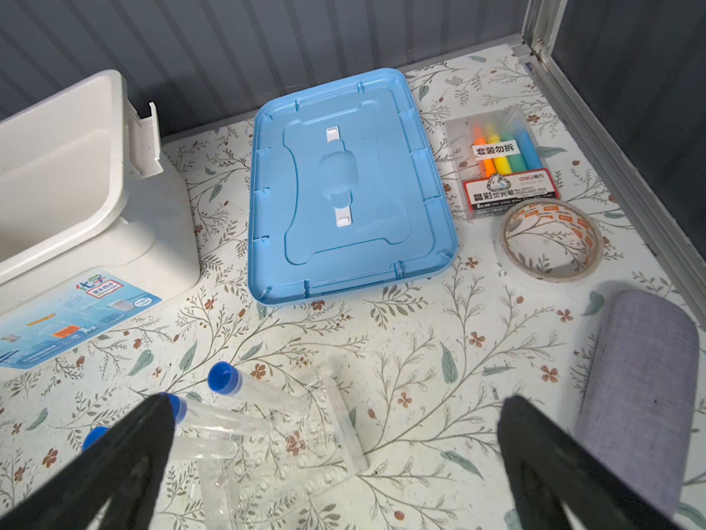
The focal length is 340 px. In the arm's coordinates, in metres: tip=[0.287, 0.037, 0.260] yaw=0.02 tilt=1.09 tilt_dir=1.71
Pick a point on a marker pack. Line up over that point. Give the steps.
Marker pack: at (504, 159)
Where the gripper would land: (396, 451)
Offset right in the picture ≈ 0.158 m
Offset up in the picture ≈ 0.267 m
Picture right, in the arm's axes = (cos(yaw), sin(yaw)) = (cos(0.02), sin(0.02)) = (1.000, 0.020)
Picture up, in the arm's axes = (-sin(yaw), cos(yaw)) = (-0.020, 1.000)
Move = offset right × picture right + offset up × picture up = 0.158 × (1.000, 0.020) + 0.267 × (-0.020, 1.000) = (0.153, 0.270) m
New position = tip + move = (0.287, 0.037) + (0.153, 0.270) = (0.440, 0.307) m
Distance to move = √(0.153² + 0.270²) = 0.310 m
Lined up to begin with (within 0.02 m)? 0.310 ≥ 0.02, so no
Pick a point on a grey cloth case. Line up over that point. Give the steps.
Grey cloth case: at (637, 398)
Where the gripper would land: (396, 451)
Offset right in the picture ≈ 0.180 m
Offset up in the picture ≈ 0.025 m
Picture right, in the arm's axes = (cos(yaw), sin(yaw)) = (cos(0.02), sin(0.02)) = (1.000, 0.020)
Picture up, in the arm's axes = (-sin(yaw), cos(yaw)) = (-0.020, 1.000)
Move = offset right × picture right + offset up × picture up = 0.180 × (1.000, 0.020) + 0.025 × (-0.020, 1.000) = (0.179, 0.029) m
New position = tip + move = (0.287, 0.037) + (0.179, 0.029) = (0.466, 0.066) m
Distance to move = √(0.179² + 0.029²) = 0.181 m
Lined up to begin with (within 0.02 m)? 0.181 ≥ 0.02, so no
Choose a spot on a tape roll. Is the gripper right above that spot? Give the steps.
Tape roll: at (549, 242)
Where the gripper would land: (396, 451)
Offset right in the picture ≈ 0.179 m
Offset up in the picture ≈ 0.169 m
Picture right, in the arm's axes = (cos(yaw), sin(yaw)) = (cos(0.02), sin(0.02)) = (1.000, 0.020)
Picture up, in the arm's axes = (-sin(yaw), cos(yaw)) = (-0.020, 1.000)
Move = offset right × picture right + offset up × picture up = 0.179 × (1.000, 0.020) + 0.169 × (-0.020, 1.000) = (0.176, 0.173) m
New position = tip + move = (0.287, 0.037) + (0.176, 0.173) = (0.463, 0.210) m
Distance to move = √(0.176² + 0.173²) = 0.247 m
Lined up (within 0.02 m)? 0.247 ≥ 0.02, so no
